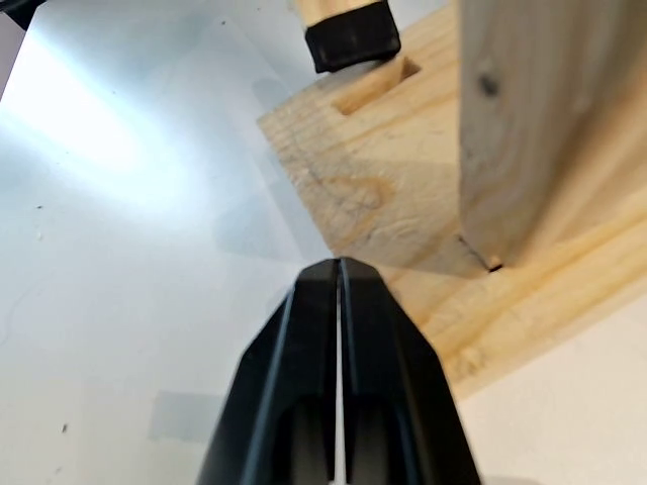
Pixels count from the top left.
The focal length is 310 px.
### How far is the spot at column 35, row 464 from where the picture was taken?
Roughly 11.9 cm

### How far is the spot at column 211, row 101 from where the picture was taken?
Roughly 20.4 cm

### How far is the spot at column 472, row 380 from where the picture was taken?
Roughly 9.3 cm

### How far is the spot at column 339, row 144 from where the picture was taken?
Roughly 14.0 cm

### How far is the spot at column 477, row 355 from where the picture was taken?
Roughly 9.2 cm

